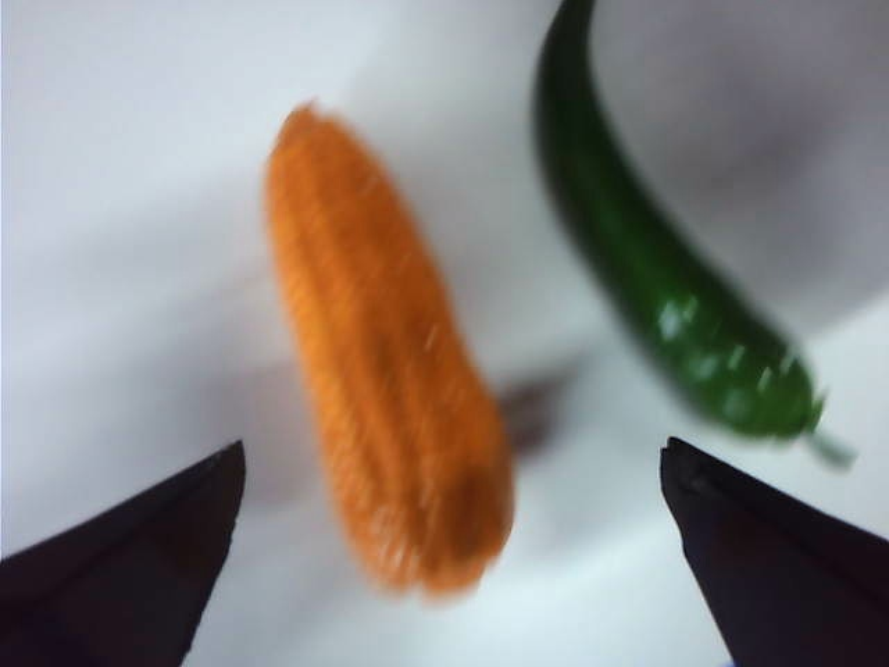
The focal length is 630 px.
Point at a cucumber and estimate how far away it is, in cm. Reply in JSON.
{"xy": [653, 278], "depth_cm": 18.3}
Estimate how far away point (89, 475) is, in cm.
20.5
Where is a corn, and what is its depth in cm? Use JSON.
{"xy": [389, 416], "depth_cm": 15.1}
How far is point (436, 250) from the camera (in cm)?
21.8
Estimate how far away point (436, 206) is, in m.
0.219
